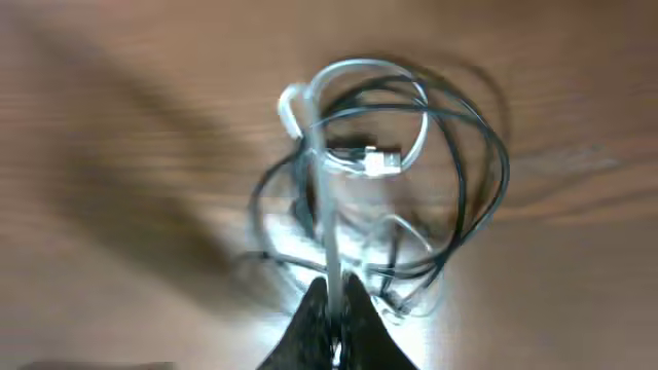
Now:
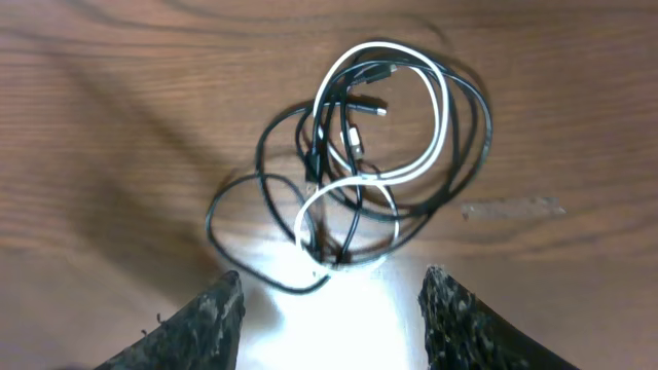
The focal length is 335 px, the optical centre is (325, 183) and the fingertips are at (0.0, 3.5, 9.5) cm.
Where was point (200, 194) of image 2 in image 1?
[187, 166]
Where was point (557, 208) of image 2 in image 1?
[604, 159]
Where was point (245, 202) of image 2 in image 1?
[238, 173]
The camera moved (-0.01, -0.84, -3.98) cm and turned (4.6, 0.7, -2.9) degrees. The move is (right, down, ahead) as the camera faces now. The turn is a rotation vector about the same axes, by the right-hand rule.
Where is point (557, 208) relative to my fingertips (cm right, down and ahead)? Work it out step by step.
Same point in image 1: (604, 159)
Lens distortion: small
Without the rotation = (604, 159) rotated by (-4.6, -0.7, 2.9) degrees = (597, 200)
Parallax in x = 597 - 557 = 40 px
Pixels from centre = 597 - 325 = 272 px
Depth = (focal length · move right - pixels from centre · move ahead) / parallax = (335 · (-0.01) - 272 · (-3.98)) / 40 = (-3.35 - (-1082.56)) / 40 = 1079.21 / 40 = 27.0 cm
Right of the camera ≈ 18.9 cm
Down from the camera ≈ 2.0 cm
From the fingertips = (right, down, depth) - fingertips = (18.9, 2.0, 27.0) - (0.0, 3.5, 9.5) = (18.9, -1.5, 17.5) cm
Would the fingertips close on that exact spot? no
